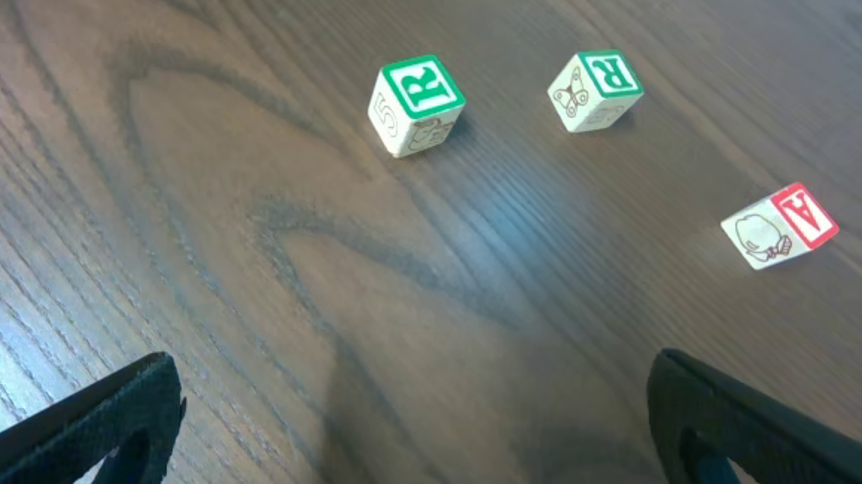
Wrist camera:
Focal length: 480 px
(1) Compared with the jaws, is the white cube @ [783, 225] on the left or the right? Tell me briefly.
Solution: Easy: right.
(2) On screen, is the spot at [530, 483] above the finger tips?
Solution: No.
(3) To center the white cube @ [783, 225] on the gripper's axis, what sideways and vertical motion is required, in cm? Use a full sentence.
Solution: It's 18.1 cm right and 3.0 cm down in the gripper's frame.
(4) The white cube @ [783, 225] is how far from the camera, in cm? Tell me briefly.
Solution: Estimated at 23.0 cm.
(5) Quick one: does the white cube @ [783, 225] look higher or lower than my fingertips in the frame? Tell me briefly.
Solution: The white cube @ [783, 225] is higher in the frame.
